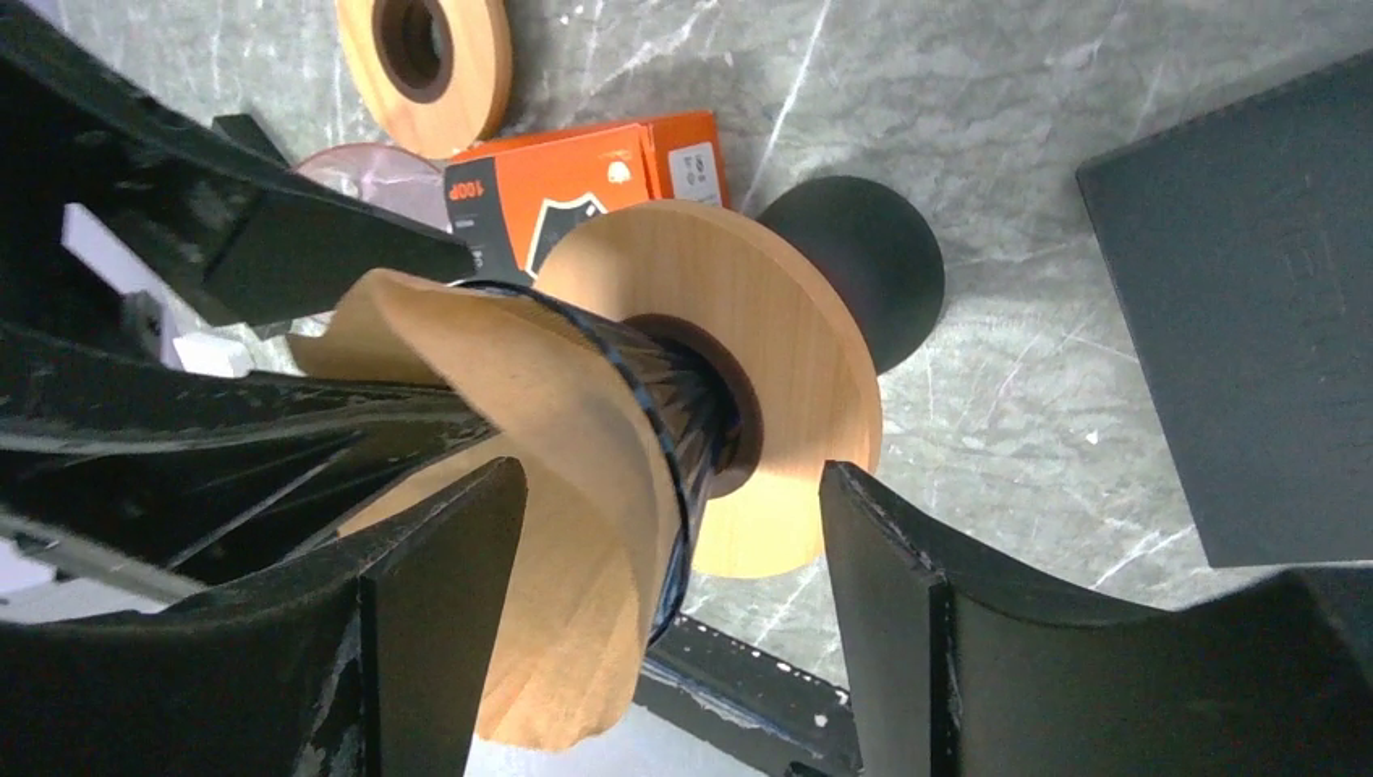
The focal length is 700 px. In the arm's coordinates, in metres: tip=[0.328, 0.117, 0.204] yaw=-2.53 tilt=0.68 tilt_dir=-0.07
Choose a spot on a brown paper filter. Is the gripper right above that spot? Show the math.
Brown paper filter: at (512, 360)
Spot straight below the gripper: (694, 454)
Gap right in the image ≈ -0.022 m
Gap up in the image ≈ 0.029 m
Image right, in the arm's axes = (cos(yaw), sin(yaw)) = (cos(-2.53), sin(-2.53)) = (-0.819, -0.574)
Image up, in the arm's axes = (-sin(yaw), cos(yaw)) = (0.574, -0.819)
Move = gap right × image right + gap up × image up = -0.022 × (-0.819, -0.574) + 0.029 × (0.574, -0.819) = (0.035, -0.011) m
Target = tip + move = (0.328, 0.117) + (0.035, -0.011) = (0.363, 0.106) m
Distance to move = √(0.035² + (-0.011)²) = 0.037 m
Lined up (within 0.02 m)? 0.037 ≥ 0.02, so no
